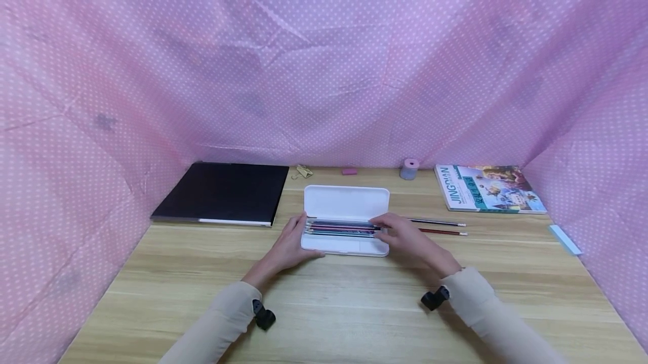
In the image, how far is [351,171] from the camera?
0.685 m

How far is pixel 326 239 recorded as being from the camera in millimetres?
550

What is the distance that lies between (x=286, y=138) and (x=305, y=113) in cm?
10.4

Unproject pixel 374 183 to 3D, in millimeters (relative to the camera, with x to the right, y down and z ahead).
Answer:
(135, 4, 674)

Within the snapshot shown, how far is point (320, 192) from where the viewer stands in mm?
563

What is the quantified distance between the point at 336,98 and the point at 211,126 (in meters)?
0.346

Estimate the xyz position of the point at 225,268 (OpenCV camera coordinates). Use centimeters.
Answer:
(-22.4, 21.1, 51.8)

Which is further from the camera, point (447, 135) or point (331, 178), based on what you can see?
point (331, 178)

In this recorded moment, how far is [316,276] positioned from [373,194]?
238 mm

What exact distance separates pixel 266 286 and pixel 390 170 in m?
0.481

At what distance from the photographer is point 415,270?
501 mm

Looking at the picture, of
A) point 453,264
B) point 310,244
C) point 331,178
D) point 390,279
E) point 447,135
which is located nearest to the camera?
point 453,264

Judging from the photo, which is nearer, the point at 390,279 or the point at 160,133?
the point at 390,279

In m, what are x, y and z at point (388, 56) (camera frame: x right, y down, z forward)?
(0.120, -0.274, 0.457)

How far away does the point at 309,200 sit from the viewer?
22.49 inches

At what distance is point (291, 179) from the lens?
689mm

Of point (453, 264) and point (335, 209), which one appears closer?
point (453, 264)

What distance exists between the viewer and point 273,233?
572 mm

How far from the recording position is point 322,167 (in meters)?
0.732

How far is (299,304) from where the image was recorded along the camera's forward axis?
1.506 feet

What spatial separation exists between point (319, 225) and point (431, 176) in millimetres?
372

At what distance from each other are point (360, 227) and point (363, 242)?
1.78 inches

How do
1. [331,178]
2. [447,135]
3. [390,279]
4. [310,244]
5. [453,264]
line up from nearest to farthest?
[453,264] < [390,279] < [310,244] < [447,135] < [331,178]
